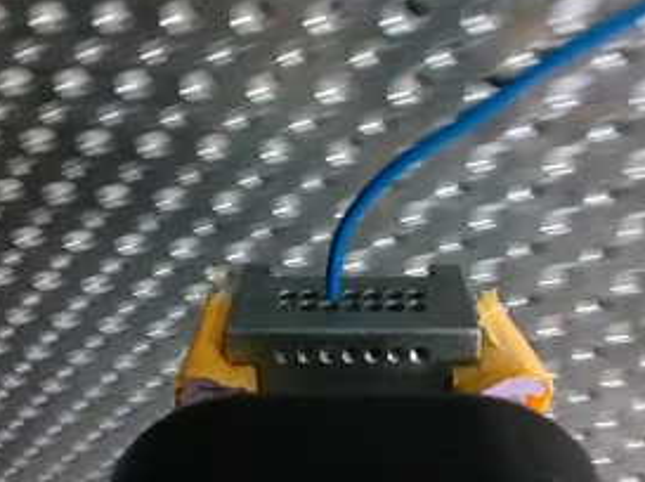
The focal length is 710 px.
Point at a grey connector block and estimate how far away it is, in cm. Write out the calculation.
Position in the image: (381, 341)
Edge pixels: (227, 329), (478, 329)
Apparent size = 478 - 227 = 251 px
Actual size ≈ 4.1 cm
Distance from the camera = focal length × actual size / apparent size = 710 × 4.1 / 251 = 11.6 cm
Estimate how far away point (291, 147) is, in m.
0.207
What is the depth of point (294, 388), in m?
0.120
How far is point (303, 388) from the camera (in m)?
0.120
